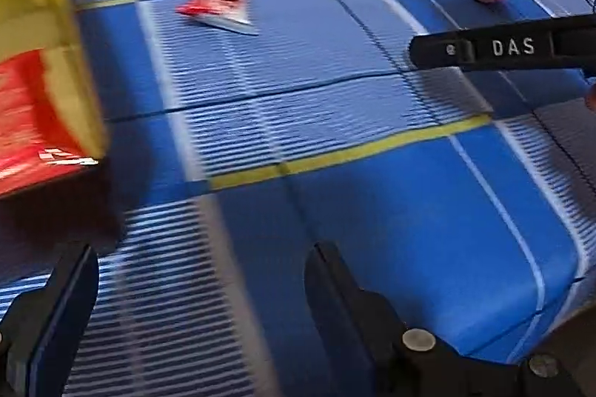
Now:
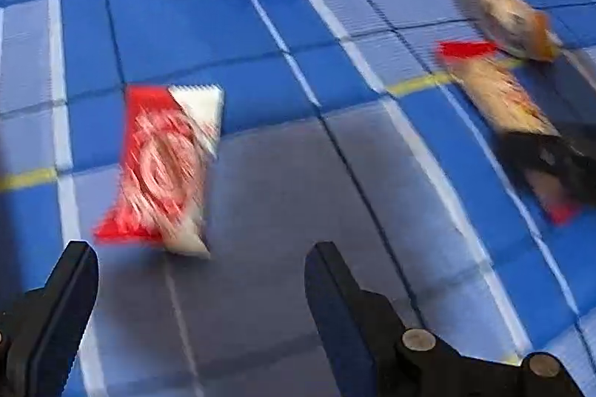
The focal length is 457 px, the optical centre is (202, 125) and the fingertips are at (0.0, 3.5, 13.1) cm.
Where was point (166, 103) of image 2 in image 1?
out of view
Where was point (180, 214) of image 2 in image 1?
[234, 6]
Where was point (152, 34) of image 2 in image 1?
out of view
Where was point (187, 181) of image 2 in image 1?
out of view
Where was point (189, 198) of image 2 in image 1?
[239, 1]
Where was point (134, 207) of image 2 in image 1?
out of view
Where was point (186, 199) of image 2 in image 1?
[237, 1]
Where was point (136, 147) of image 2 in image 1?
out of view
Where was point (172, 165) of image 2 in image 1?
out of view
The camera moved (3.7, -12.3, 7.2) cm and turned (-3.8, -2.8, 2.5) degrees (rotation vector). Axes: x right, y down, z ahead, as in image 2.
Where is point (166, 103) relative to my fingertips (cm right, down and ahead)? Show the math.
Same point in image 1: out of view, so can't triangulate
Estimated depth ≈ 22.1 cm
Right of the camera = (x - centre x) × depth / focal length = (166 - 202) × 22.1 / 457 = -1.7 cm
Down from the camera = (y - centre y) × depth / focal length = (103 - 125) × 22.1 / 457 = -1.1 cm
Offset = (right, down, depth) - fingertips = (-1.7, -1.1, 22.1) - (0.0, 3.5, 13.1) = (-1.7, -4.6, 9.0) cm
Would closing now pinch that exact spot? no
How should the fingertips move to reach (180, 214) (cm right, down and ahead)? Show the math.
Same point in image 1: (234, 6)
Lens distortion: small
Corrected for the turn = (234, 6) rotated by (3.8, 2.8, -2.5) degrees = (251, -29)
Shift in y = -29 - 214 = -243 px
Pixels from centre = -29 - 125 = -154 px
Depth = (focal length × move down - pixels from centre × move ahead) / shift = (457 × (-12.3) - (-154) × 7.2) / (-243) = (-5621.1 - (-1108.8)) / (-243) = -4512.3 / (-243) = 18.6 cm
Right of the camera = (x - centre x) × depth / focal length = (180 - 202) × 18.6 / 457 = -0.9 cm
Down from the camera = (y - centre y) × depth / focal length = (214 - 125) × 18.6 / 457 = 3.6 cm
Offset = (right, down, depth) - fingertips = (-0.9, 3.6, 18.6) - (0.0, 3.5, 13.1) = (-0.9, 0.1, 5.5) cm
Would closing now pinch that exact spot? no
